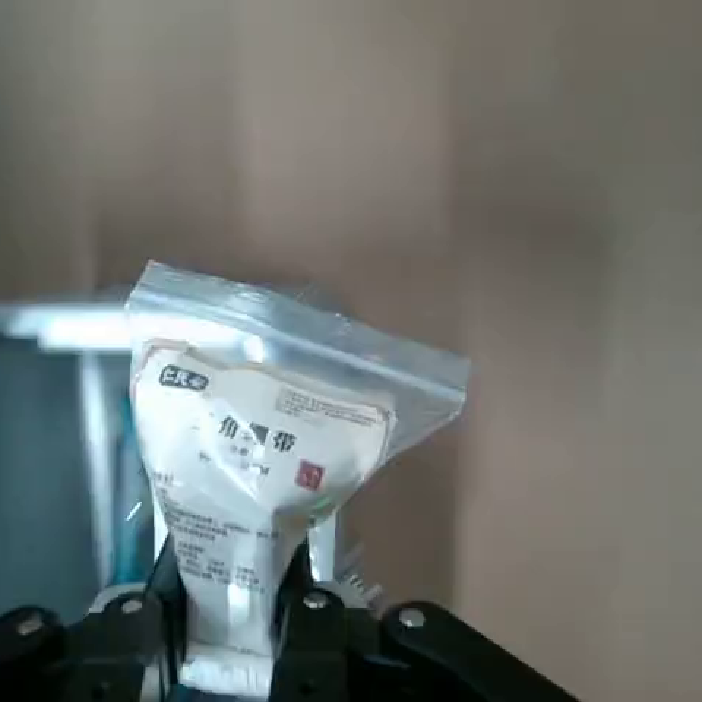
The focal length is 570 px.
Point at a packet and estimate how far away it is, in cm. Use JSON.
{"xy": [272, 401], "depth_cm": 10.7}
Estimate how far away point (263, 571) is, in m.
0.111
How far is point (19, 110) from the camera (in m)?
0.336
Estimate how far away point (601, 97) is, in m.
0.260
